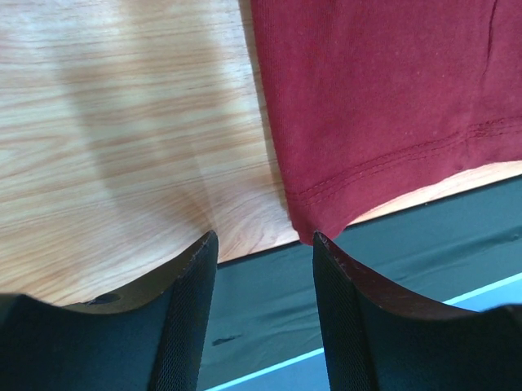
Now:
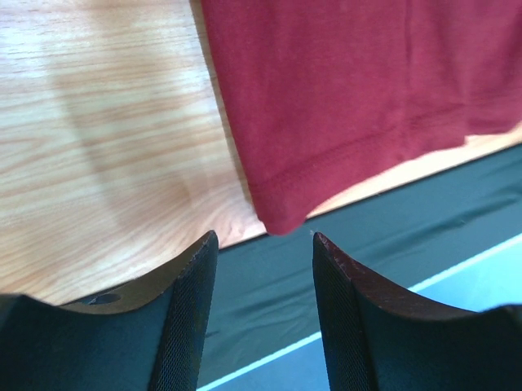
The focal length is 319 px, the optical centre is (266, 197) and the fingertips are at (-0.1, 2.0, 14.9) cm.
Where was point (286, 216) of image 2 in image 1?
[323, 225]
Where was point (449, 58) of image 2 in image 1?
out of view
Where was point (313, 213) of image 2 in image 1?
[353, 223]
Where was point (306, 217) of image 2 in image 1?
[345, 226]
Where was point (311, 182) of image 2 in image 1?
[355, 191]
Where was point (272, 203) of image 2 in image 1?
[309, 211]
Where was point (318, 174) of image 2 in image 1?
[364, 183]
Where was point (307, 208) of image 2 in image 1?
[347, 217]
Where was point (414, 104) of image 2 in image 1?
[485, 108]
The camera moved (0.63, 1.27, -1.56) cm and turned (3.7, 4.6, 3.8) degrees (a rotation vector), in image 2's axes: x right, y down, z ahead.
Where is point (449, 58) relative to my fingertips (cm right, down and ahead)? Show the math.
Same point in image 1: out of view, so can't triangulate
Depth by eye ≈ 16.3 cm
Right of the camera ≈ 9.5 cm
Down from the camera ≈ -7.2 cm
Offset = (right, down, depth) - fingertips = (9.5, -7.2, 16.3) - (-0.1, 2.0, 14.9) = (9.6, -9.2, 1.4) cm
Would the fingertips close on that exact spot? no
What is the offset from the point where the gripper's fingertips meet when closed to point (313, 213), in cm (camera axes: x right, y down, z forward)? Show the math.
Same point in image 1: (353, 223)
Lens distortion: small
With the camera's turn undone = (353, 223) rotated by (-3.7, -4.6, -3.8) degrees = (329, 238)
Parallax in y = 238 - 213 = 25 px
Pixels from centre = 238 - 197 = 41 px
Depth = (focal length · move down - pixels from centre · move ahead) / parallax = (319 · 1.27 - 41 · (-1.56)) / 25 = (405.13 - (-63.96)) / 25 = 469.09 / 25 = 18.8 cm
Right of the camera = (x - centre x) · depth / focal length = (313 - 266) · 18.8 / 319 = 2.8 cm
Down from the camera = (y - centre y) · depth / focal length = (213 - 197) · 18.8 / 319 = 0.9 cm
Offset = (right, down, depth) - fingertips = (2.8, 0.9, 18.8) - (-0.1, 2.0, 14.9) = (2.9, -1.1, 3.9) cm
Would the fingertips close on that exact spot? no
